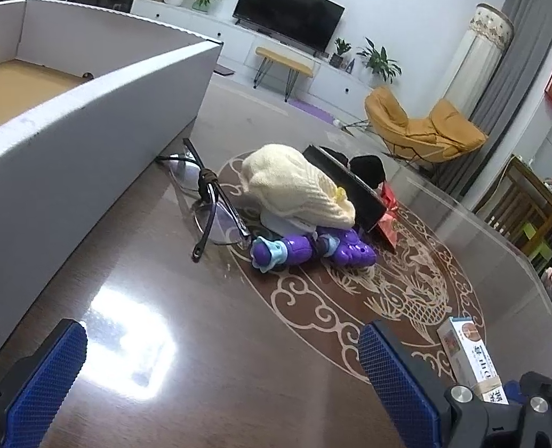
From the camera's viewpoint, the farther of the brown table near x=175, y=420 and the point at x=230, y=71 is the point at x=230, y=71.
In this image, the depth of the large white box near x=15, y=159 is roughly 7.9 cm.
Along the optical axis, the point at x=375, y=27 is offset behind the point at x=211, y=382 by 229.7 cm.
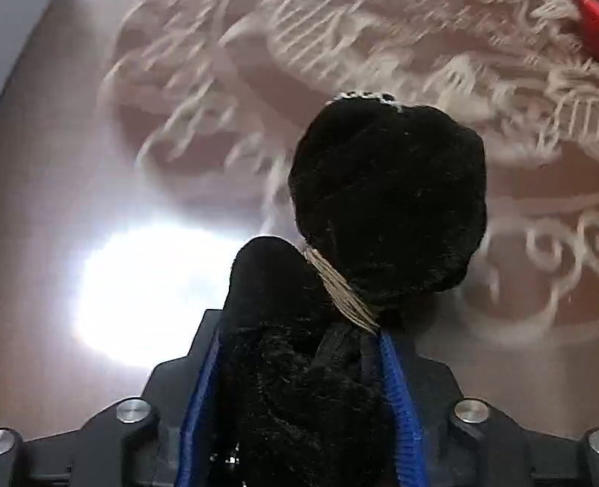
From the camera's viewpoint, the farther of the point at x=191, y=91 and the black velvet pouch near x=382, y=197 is the point at x=191, y=91.
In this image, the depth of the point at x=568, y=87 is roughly 18.2 cm.
